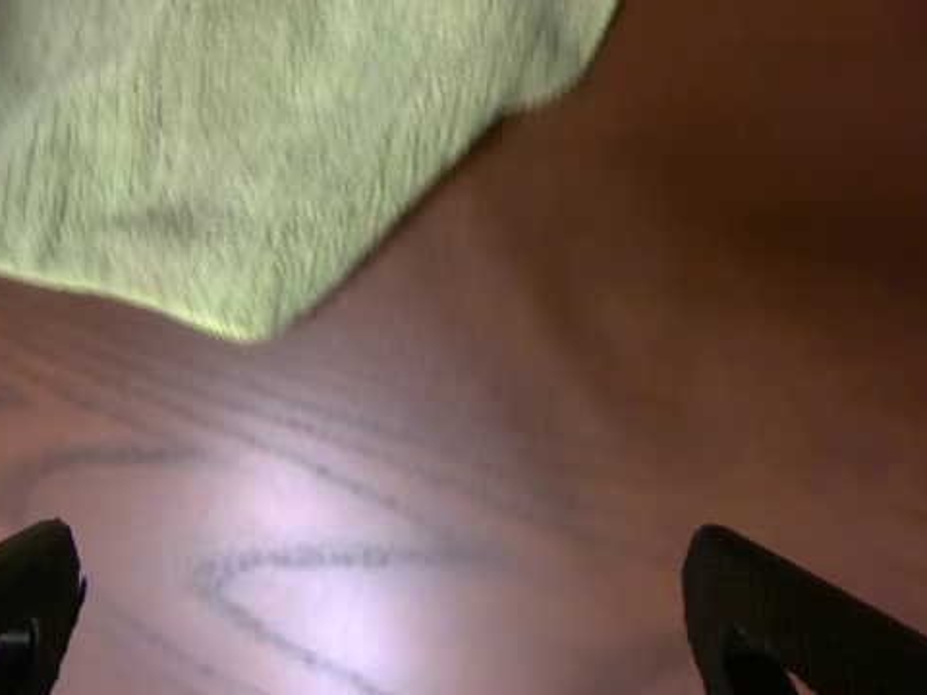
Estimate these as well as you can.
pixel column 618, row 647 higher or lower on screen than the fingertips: lower
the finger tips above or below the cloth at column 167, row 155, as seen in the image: below
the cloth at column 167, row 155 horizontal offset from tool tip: 8 cm left
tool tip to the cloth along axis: 16 cm
